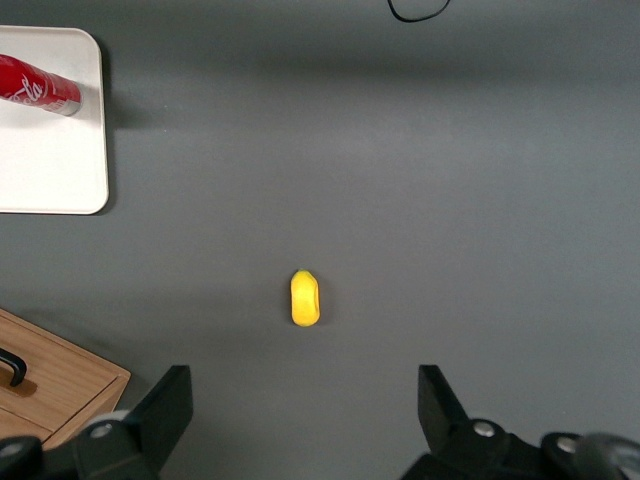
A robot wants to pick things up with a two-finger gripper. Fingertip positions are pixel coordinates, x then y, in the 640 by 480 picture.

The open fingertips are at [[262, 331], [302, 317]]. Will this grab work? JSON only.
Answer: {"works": false, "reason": "finger_hits_object"}

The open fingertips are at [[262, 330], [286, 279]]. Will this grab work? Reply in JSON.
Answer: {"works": false, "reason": "misses"}

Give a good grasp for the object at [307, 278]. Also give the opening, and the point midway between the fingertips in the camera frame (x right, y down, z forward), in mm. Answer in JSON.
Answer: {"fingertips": [[286, 296], [323, 296]], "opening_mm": 57, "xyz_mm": [-29, 86, 595]}

